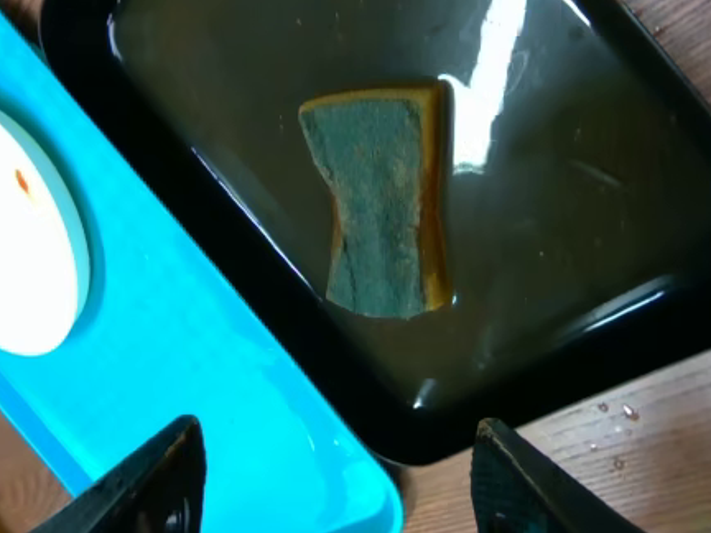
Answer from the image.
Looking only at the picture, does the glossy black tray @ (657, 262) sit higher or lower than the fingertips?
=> The glossy black tray @ (657, 262) is higher in the picture.
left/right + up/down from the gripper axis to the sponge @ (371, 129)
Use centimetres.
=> The gripper should go 1.3 cm right and 2.8 cm up.
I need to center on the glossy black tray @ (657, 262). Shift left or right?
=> Right, that's it.
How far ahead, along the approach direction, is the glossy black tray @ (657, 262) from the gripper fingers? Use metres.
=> That'd be 0.112 m.
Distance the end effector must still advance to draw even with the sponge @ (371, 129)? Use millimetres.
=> Close to 136 mm.
